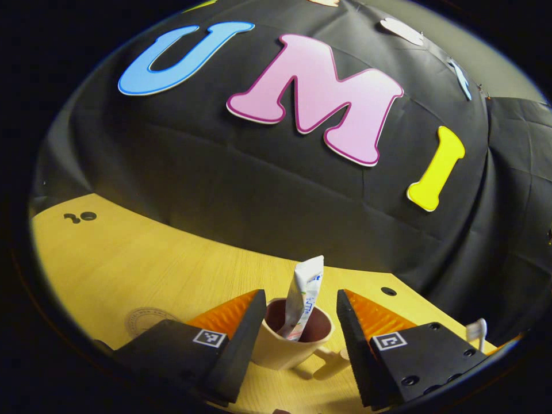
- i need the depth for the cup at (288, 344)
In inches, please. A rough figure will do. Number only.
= 5
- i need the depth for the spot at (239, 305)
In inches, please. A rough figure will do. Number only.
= 5
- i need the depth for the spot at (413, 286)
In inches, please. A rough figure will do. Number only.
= 22
